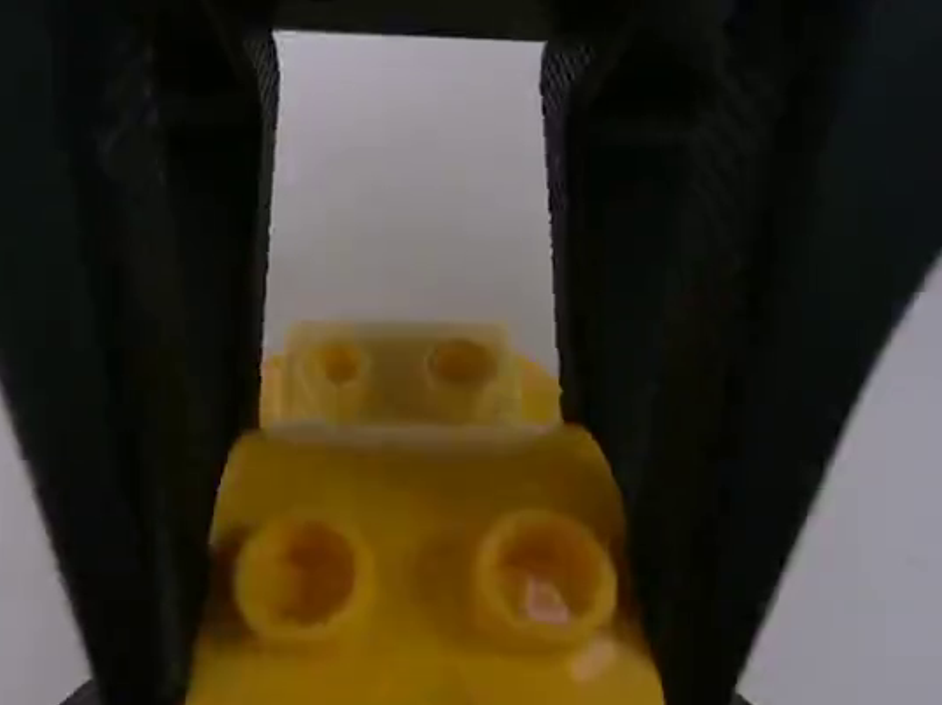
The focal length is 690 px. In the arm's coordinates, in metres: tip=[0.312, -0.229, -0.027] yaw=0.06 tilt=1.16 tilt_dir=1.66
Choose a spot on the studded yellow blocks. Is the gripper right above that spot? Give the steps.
Studded yellow blocks: at (421, 597)
Where the gripper would land: (400, 658)
Gap right in the image ≈ 0.004 m
Gap up in the image ≈ -0.012 m (as if seen from straight overhead; perspective puts the point's pixel above the landing spot)
Image right, in the arm's axes = (cos(yaw), sin(yaw)) = (cos(0.06), sin(0.06)) = (0.998, 0.060)
Image up, in the arm's axes = (-sin(yaw), cos(yaw)) = (-0.060, 0.998)
Move = gap right * image right + gap up * image up = 0.004 * (0.998, 0.060) + (-0.012) * (-0.060, 0.998) = (0.005, -0.012) m
New position = tip + move = (0.312, -0.229) + (0.005, -0.012) = (0.317, -0.241) m
Length of the move = sqrt(0.005^2 + (-0.012)^2) = 0.013 m
Lined up (within 0.02 m)? 0.013 < 0.02, so yes
